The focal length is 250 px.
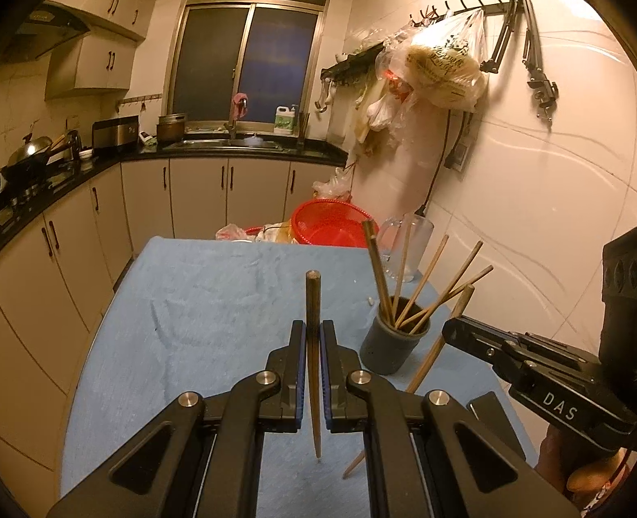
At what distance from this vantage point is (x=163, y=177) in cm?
123.6

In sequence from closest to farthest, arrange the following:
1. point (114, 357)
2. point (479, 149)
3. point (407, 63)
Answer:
point (114, 357) → point (407, 63) → point (479, 149)

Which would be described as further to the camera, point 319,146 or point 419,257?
point 319,146

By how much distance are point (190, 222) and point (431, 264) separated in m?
1.488

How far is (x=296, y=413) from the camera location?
67 mm

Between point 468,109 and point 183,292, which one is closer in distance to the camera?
point 183,292

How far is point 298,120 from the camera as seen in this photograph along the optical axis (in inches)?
68.34

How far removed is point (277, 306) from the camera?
43.9 cm

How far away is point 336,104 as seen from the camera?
5.003 ft

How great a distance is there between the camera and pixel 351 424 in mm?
64

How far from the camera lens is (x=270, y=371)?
8.1 cm

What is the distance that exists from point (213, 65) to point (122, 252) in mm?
1528

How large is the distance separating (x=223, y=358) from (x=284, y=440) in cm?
14.6

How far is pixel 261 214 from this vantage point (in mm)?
1528

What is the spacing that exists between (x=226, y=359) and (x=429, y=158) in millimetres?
742

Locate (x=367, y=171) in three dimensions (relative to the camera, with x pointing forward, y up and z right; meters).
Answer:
(1.203, 0.439, 0.246)

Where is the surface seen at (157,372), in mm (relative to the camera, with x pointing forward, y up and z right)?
(270, -156, -221)

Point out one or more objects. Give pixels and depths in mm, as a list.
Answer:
- dark chopstick (312,301): 114 mm
- blue cloth (201,301): 405 mm
